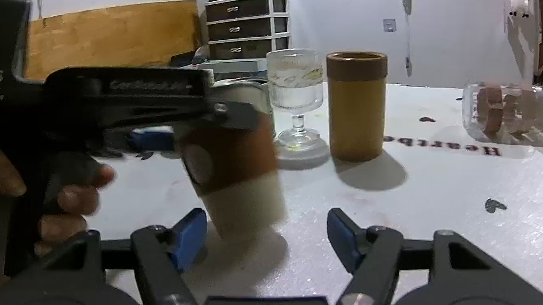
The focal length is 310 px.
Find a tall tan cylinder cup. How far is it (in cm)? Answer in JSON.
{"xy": [356, 74], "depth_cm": 32.1}
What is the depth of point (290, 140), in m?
0.424
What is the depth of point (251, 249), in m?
0.232
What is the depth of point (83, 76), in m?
0.123
